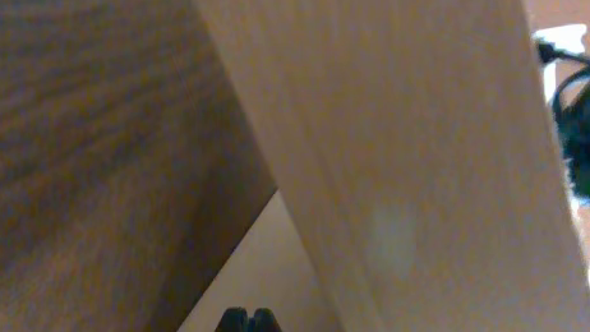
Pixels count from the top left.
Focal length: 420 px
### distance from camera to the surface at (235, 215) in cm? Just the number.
21

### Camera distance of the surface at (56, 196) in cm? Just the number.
10

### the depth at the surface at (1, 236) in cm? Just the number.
8

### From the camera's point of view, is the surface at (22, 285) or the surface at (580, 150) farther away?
surface at (580, 150)

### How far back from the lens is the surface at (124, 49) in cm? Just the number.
12

